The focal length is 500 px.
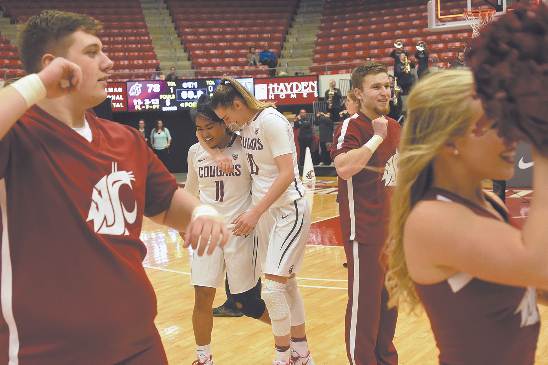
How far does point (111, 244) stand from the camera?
5.14 ft

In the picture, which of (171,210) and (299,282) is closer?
(171,210)

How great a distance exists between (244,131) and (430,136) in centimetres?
226

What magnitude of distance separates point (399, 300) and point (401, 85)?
1134 cm

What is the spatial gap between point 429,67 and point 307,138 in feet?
13.3

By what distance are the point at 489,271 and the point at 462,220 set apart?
13 centimetres

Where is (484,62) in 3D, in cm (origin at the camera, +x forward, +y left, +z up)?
(107, -45, 26)

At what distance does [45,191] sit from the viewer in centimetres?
144

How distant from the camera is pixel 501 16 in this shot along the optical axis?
3.50ft

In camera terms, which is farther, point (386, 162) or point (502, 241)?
point (386, 162)

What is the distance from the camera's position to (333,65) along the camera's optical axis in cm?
1616

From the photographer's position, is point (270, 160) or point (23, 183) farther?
point (270, 160)

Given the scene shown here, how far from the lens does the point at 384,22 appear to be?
19516 mm

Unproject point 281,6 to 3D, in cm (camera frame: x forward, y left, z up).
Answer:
(2216, -32, 775)

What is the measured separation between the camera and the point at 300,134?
15273mm

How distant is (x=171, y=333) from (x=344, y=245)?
1.75 metres

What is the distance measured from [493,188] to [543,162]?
2.52m

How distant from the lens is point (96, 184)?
156 cm

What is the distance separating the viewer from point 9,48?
1742 centimetres

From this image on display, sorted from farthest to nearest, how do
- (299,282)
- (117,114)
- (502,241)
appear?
(117,114) > (299,282) > (502,241)

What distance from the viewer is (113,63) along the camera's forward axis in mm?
1641

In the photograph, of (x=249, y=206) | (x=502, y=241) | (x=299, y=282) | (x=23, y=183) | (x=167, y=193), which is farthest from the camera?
(x=299, y=282)

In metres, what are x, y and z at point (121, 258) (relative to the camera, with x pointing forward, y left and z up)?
(1.57, 0.48, -0.24)
